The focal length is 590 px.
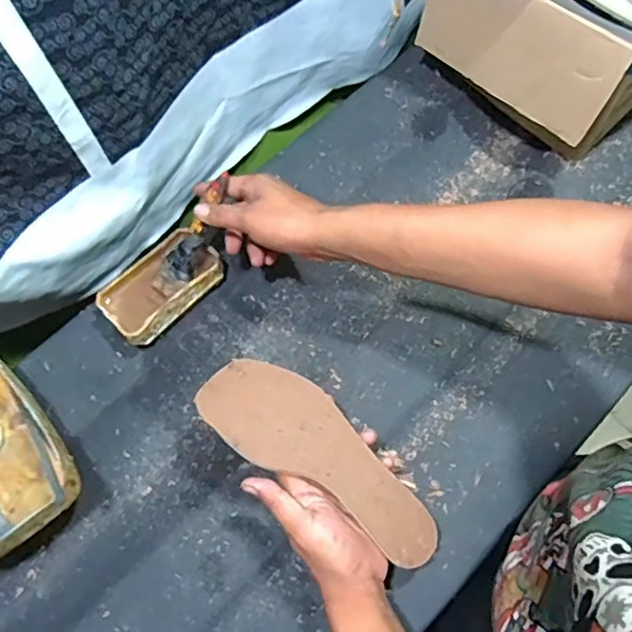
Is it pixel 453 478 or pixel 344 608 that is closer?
pixel 344 608

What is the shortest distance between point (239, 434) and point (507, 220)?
0.930ft

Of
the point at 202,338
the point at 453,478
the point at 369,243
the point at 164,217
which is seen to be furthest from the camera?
the point at 164,217

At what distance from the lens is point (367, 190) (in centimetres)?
69.8

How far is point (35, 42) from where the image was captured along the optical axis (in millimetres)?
573

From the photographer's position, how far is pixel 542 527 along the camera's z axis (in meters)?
0.40

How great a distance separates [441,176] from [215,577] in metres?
0.52

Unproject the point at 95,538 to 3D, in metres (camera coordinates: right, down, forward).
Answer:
(-0.220, 0.221, 0.596)

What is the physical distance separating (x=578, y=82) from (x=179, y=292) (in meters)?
0.46

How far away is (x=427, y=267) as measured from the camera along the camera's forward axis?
1.633ft

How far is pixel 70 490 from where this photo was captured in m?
0.53

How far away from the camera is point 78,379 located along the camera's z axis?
0.61 m

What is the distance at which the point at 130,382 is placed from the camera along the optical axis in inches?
24.18

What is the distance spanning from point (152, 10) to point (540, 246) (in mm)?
511

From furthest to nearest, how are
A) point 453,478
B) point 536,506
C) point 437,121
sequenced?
point 437,121
point 453,478
point 536,506

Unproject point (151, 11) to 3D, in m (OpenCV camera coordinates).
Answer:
(-0.186, -0.344, 0.668)

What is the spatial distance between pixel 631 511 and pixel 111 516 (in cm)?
47.7

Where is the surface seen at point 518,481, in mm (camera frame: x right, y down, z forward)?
(197, 161, 574)

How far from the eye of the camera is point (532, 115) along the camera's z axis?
0.65 m

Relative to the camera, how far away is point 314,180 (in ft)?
2.30

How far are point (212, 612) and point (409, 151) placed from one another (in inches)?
21.52

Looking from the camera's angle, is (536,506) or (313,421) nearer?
(536,506)
